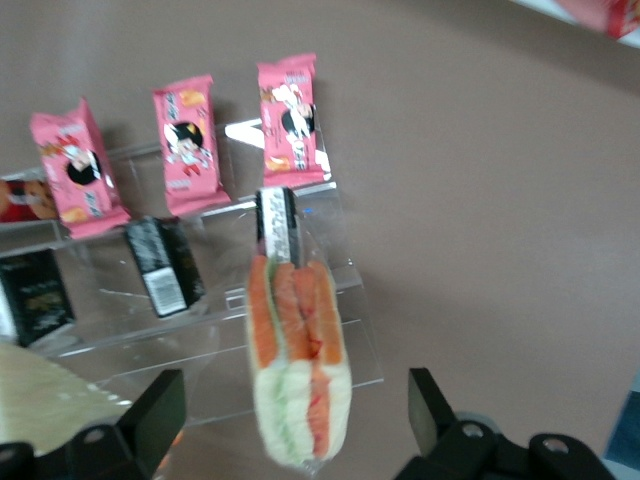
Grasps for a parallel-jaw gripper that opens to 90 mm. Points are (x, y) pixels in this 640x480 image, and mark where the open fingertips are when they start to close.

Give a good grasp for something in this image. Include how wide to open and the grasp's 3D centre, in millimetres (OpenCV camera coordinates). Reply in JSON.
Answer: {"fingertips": [[157, 179], [240, 152]], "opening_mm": 87, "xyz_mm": [-125, -74, 382]}

